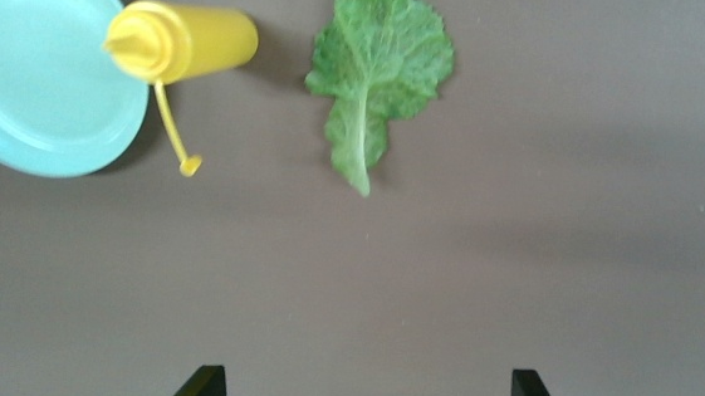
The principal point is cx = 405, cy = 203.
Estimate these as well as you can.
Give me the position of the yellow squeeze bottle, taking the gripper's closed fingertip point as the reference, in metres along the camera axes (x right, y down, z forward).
-0.128, -0.152, 0.115
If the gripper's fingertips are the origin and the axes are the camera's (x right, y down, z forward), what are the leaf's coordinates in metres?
-0.007, -0.184, 0.240
